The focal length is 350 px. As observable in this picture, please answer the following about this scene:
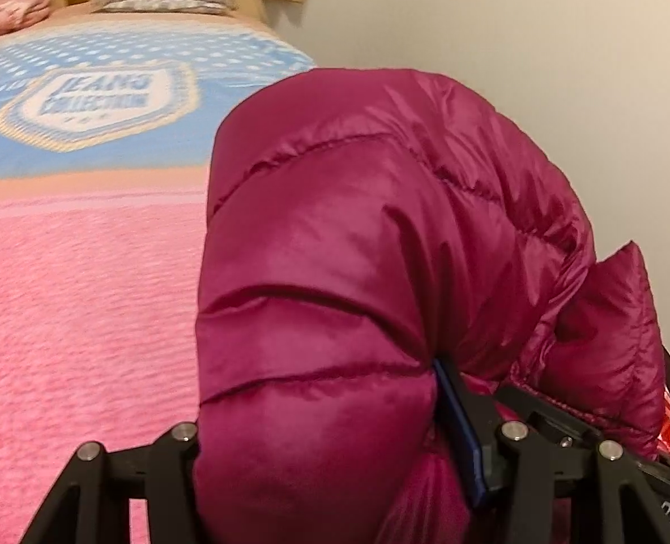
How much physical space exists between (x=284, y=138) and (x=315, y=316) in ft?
0.175

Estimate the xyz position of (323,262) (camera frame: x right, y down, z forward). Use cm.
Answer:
(-0.3, -0.2, 8.1)

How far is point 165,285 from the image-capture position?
21.7 centimetres

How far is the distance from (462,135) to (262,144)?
0.227ft

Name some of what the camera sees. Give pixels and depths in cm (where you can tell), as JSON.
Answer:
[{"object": "magenta quilted puffer jacket", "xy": [358, 251], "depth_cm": 8.3}, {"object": "pink textured bedspread", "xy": [36, 318]}]

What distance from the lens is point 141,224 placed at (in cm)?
24.8

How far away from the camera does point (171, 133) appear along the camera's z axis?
0.363 meters

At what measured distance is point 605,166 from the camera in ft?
2.691

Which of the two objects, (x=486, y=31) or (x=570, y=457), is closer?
(x=570, y=457)

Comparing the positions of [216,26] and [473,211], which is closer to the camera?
[473,211]

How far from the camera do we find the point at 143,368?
0.173 metres

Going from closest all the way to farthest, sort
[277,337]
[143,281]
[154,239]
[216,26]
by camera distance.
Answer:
[277,337]
[143,281]
[154,239]
[216,26]

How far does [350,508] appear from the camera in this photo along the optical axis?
67 millimetres

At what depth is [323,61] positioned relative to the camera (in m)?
1.755

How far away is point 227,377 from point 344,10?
2066 millimetres

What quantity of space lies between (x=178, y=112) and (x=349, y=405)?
0.464 metres

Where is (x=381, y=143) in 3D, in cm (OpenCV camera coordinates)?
(1.3, -3.7, 9.4)

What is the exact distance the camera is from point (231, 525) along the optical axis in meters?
0.061
